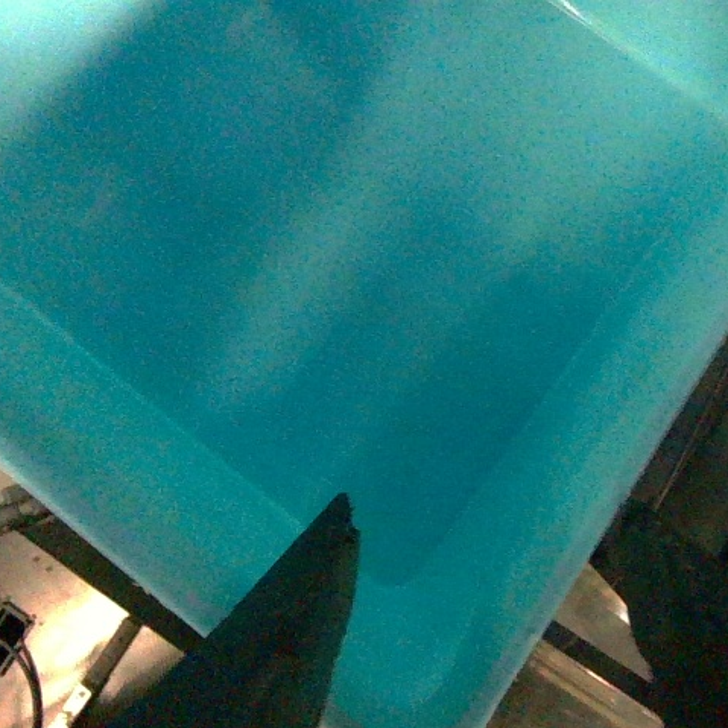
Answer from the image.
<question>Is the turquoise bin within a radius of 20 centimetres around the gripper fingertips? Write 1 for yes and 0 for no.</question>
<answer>1</answer>
